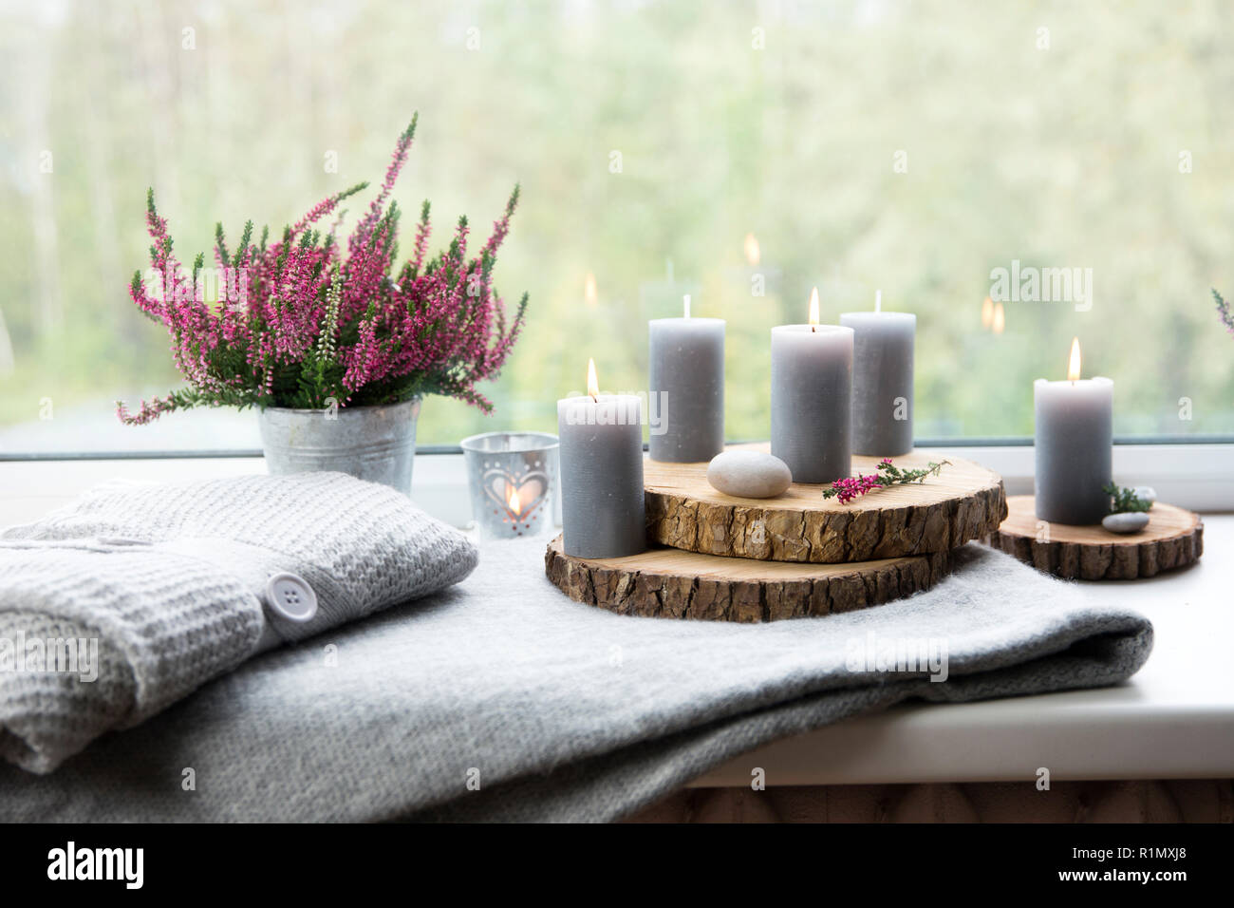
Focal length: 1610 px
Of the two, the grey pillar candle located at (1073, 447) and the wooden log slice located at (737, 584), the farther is the grey pillar candle.
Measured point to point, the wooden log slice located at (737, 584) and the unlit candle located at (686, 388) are 8.4 in apart.
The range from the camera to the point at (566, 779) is 35.3 in.
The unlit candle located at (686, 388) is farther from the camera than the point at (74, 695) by 12.7 in.
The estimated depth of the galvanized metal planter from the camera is 45.4 in.
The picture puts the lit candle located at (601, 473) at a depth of 41.4 in.
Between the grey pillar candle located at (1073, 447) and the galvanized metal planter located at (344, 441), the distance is 20.9 in.
